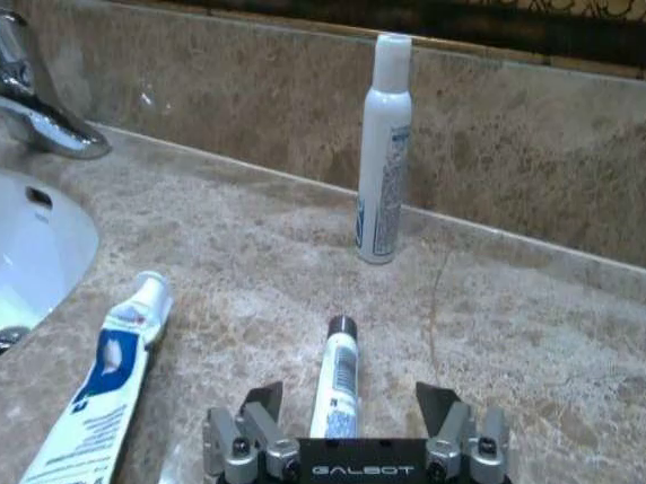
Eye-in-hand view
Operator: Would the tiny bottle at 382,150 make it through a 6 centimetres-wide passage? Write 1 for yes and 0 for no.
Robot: 1
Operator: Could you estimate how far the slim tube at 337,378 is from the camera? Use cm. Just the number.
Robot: 21.9
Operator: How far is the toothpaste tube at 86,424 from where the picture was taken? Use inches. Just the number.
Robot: 7.5
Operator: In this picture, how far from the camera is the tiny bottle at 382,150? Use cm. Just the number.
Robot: 28.6
